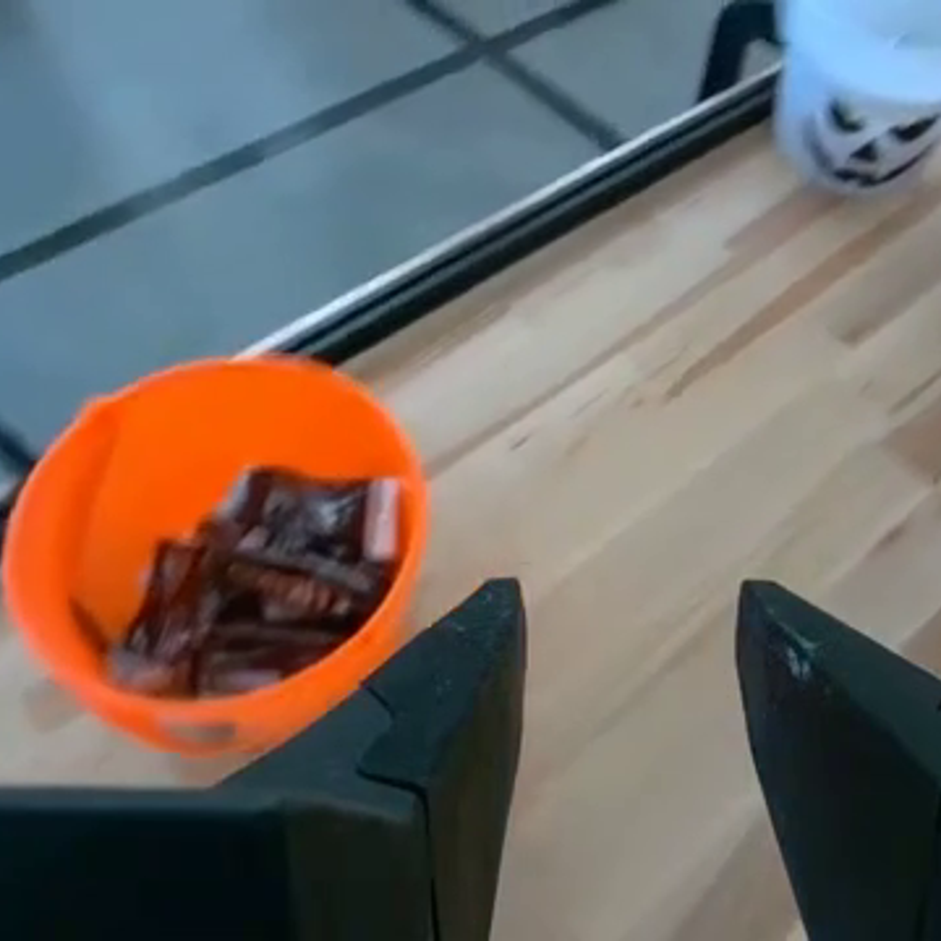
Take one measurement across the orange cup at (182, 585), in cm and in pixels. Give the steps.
Real size ~ 14.5 cm
Endpoints: (73, 694), (369, 399)
Size in pixels = sqrt((369 - 73)**2 + (694 - 399)**2) = 418 px
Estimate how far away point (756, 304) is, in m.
0.531
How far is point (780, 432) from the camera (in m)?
0.478
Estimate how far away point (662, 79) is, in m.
2.141
